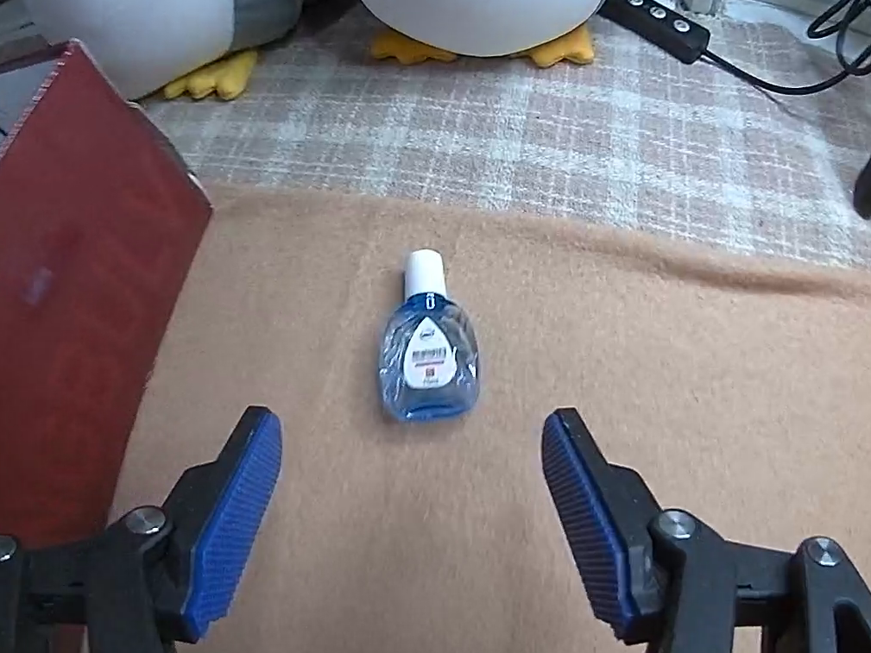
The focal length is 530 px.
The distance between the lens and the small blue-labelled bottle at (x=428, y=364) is 156mm.
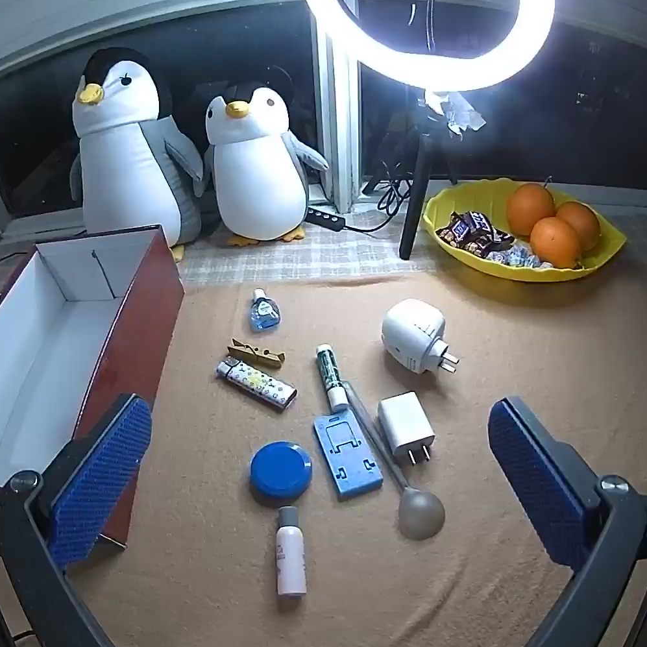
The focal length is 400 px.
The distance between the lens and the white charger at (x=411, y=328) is 354mm.
